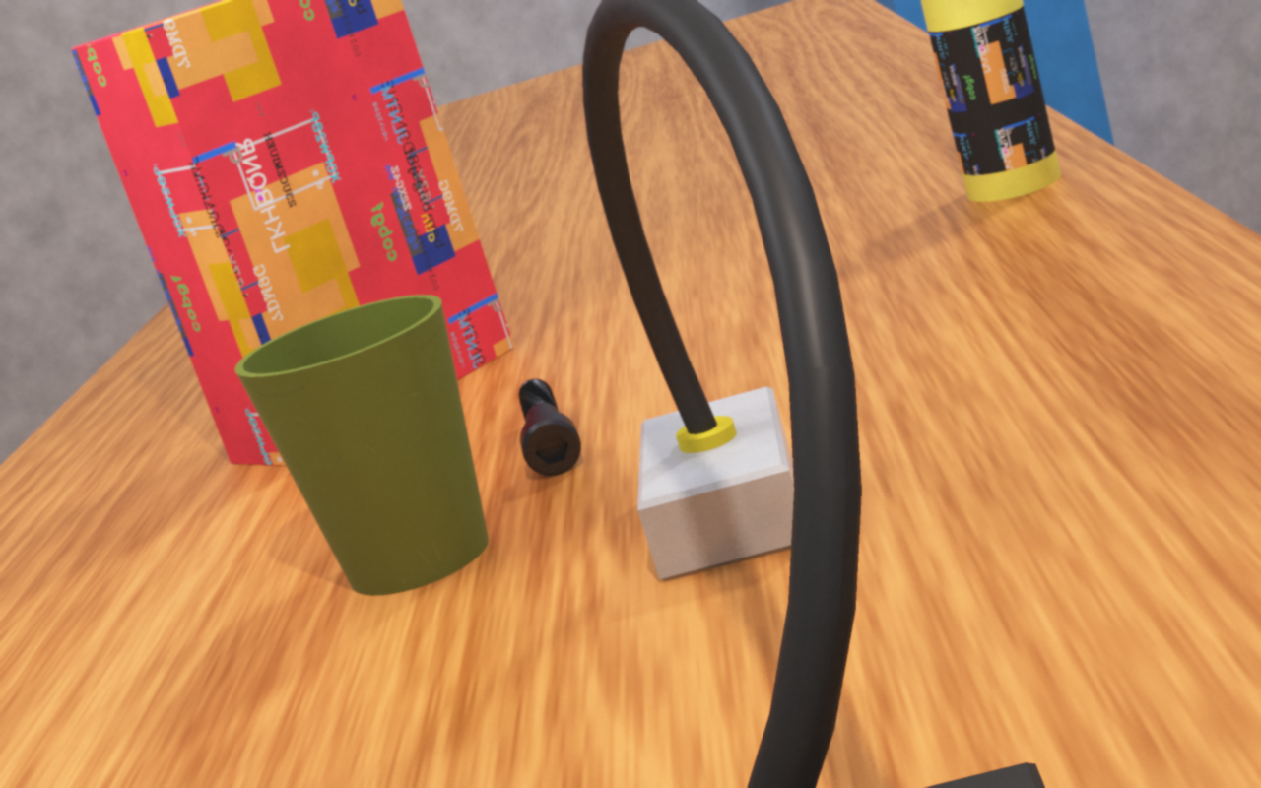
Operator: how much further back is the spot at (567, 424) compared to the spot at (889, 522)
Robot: 0.137 m
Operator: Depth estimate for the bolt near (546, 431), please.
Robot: 0.709 m
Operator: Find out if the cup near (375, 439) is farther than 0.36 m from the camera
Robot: yes
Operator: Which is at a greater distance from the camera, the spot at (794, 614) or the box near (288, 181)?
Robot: the box near (288, 181)
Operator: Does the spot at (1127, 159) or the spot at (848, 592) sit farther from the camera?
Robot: the spot at (1127, 159)
